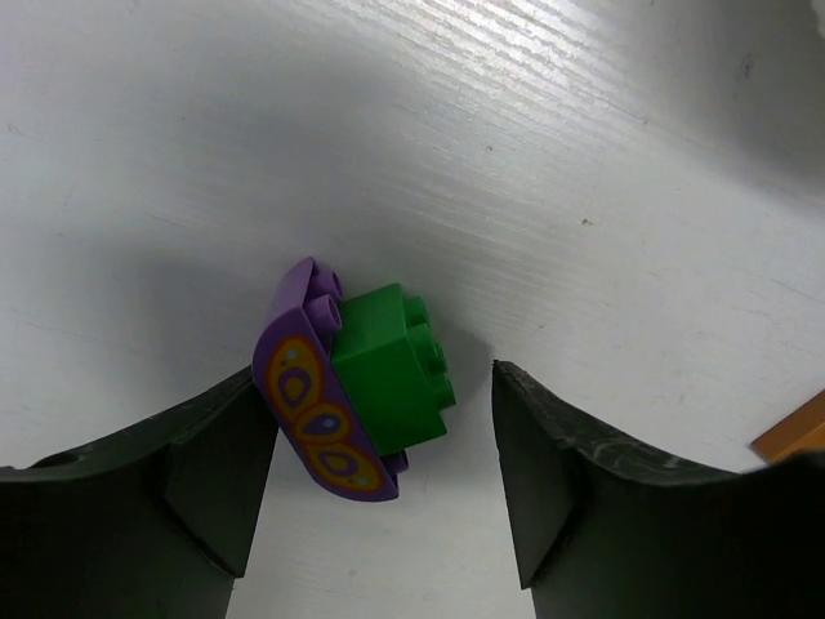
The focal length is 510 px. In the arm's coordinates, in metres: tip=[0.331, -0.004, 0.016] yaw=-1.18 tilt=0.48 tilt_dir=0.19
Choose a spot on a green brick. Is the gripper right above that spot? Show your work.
Green brick: pixel (388, 357)
Where the gripper would land: (384, 371)
Error right in the picture ≈ 0.000 m
Error up in the picture ≈ 0.021 m
Picture right, in the arm's axes = (cos(yaw), sin(yaw)) = (cos(-1.18), sin(-1.18)) = (0.381, -0.925)
Picture up, in the arm's axes = (-sin(yaw), cos(yaw)) = (0.925, 0.381)
Move = error right * picture right + error up * picture up = 0.000 * (0.381, -0.925) + 0.021 * (0.925, 0.381) = (0.019, 0.008) m
Target = tip + move = (0.331, -0.004) + (0.019, 0.008) = (0.350, 0.004) m
Distance to move = sqrt(0.019^2 + 0.008^2) = 0.021 m
Lined up (within 0.02 m)? 0.021 >= 0.02, so no
